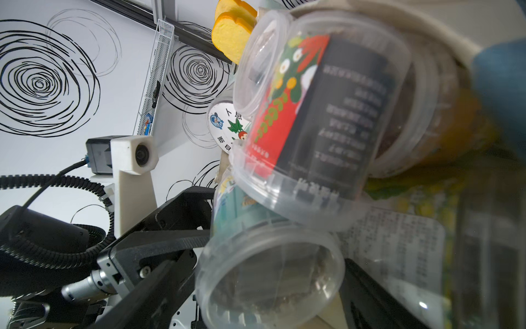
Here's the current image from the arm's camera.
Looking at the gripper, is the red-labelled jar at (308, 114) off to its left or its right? right
